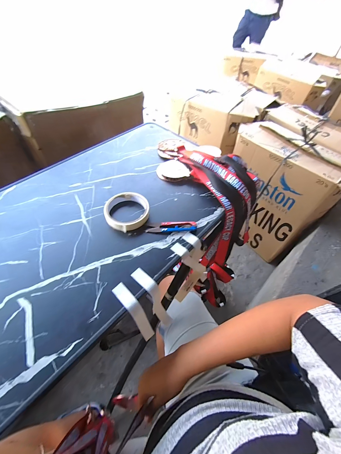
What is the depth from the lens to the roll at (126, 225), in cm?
42.4
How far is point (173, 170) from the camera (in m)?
0.511
